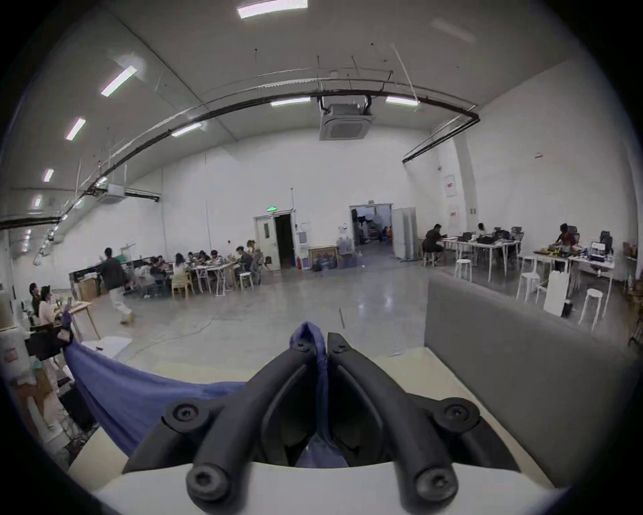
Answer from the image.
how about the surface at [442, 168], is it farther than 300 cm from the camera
yes

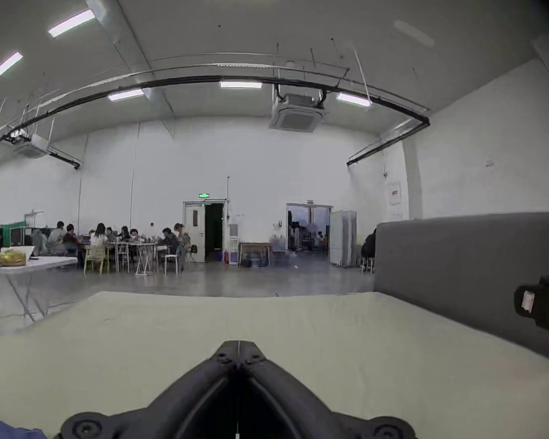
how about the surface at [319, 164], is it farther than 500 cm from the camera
yes

